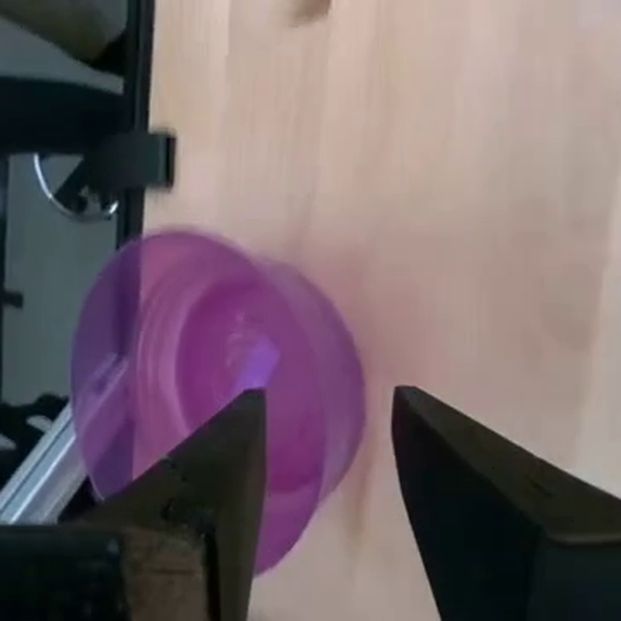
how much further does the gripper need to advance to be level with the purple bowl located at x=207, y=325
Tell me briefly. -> About 12 centimetres, forward only.
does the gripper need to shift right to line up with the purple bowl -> No.
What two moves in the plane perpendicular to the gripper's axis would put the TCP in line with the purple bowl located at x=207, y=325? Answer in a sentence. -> Go 4 centimetres to the left and 3 centimetres down.
